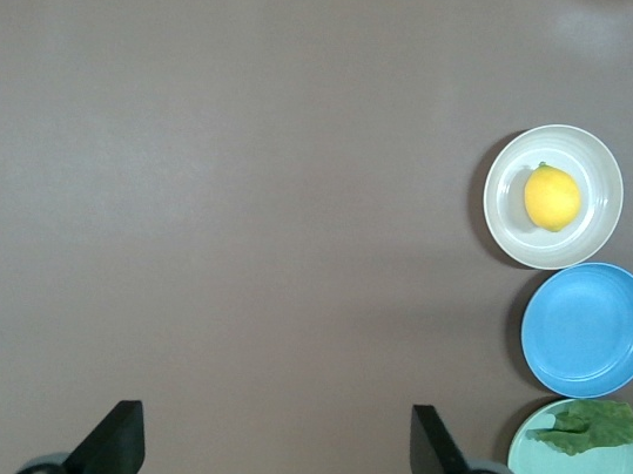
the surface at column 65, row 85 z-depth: 23.4 inches
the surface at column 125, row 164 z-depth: 23.9 inches
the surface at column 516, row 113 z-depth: 25.3 inches
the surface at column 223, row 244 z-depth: 24.5 inches
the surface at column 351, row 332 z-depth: 25.3 inches
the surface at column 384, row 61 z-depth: 24.6 inches
